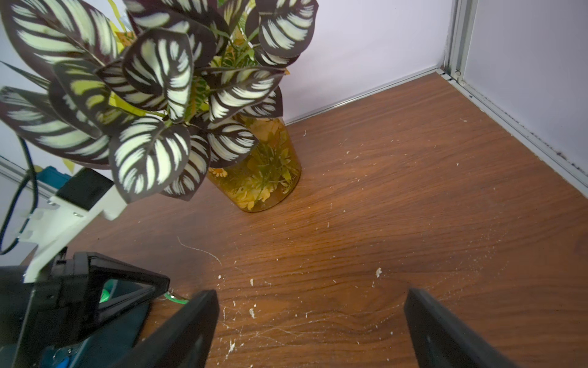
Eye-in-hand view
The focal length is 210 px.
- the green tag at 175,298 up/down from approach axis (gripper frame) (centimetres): down: 19.6
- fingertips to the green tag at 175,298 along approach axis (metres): 0.144
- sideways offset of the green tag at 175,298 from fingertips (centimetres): left: 19.9
